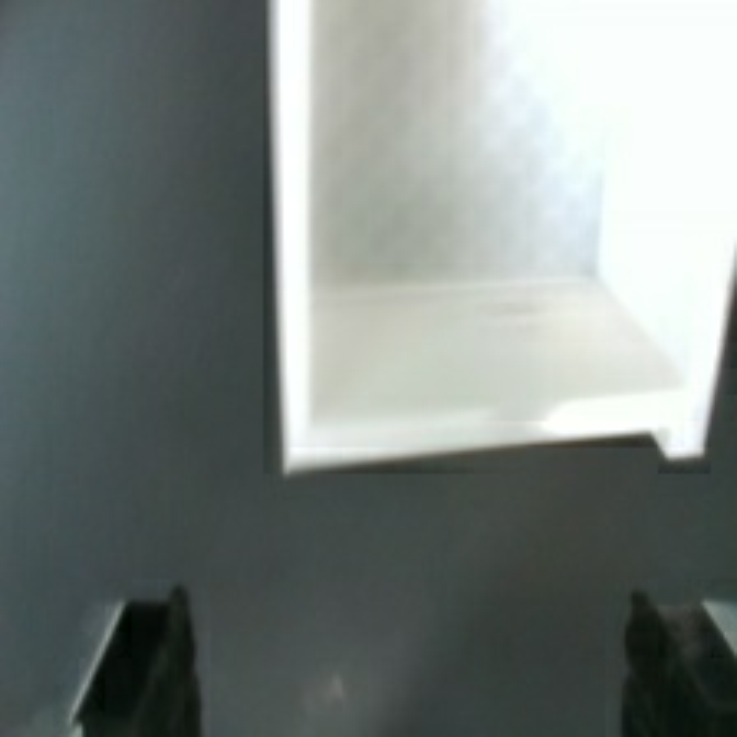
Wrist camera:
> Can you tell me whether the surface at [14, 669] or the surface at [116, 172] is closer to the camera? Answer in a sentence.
It looks like the surface at [116, 172] is nearer.
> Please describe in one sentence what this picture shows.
The picture shows a blurry view of a white, open, box-like compartment against a plain dark grey surface, with the dark tips of a gripper visible at the lower left and lower right corners.
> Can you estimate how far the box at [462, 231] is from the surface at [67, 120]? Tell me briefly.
About 9.5 centimetres, straight-line.
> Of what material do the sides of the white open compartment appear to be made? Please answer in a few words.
Painted wood or plastic
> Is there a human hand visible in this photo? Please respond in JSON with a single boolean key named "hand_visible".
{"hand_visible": false}
